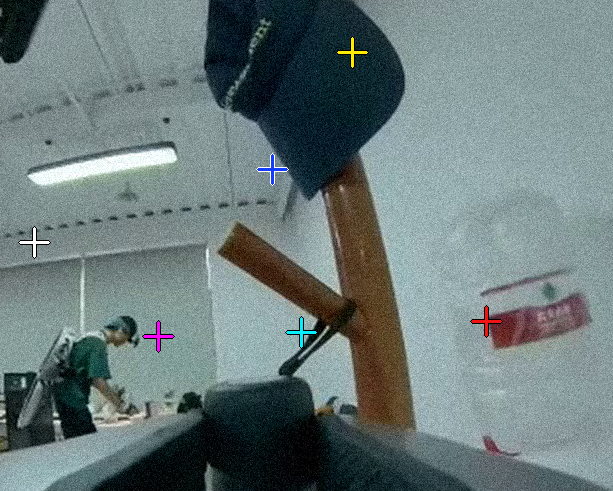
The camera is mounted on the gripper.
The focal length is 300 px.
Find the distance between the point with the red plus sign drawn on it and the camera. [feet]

1.5 ft

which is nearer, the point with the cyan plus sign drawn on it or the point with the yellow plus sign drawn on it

The point with the yellow plus sign drawn on it

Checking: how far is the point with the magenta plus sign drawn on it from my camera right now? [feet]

9.9 ft

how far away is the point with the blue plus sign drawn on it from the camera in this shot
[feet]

10.0 ft

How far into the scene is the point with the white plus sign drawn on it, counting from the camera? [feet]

9.6 ft

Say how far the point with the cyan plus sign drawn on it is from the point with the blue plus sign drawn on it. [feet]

6.0 ft

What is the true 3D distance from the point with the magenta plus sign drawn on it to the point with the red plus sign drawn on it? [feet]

11.0 ft

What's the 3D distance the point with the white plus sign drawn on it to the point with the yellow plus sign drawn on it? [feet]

14.8 ft

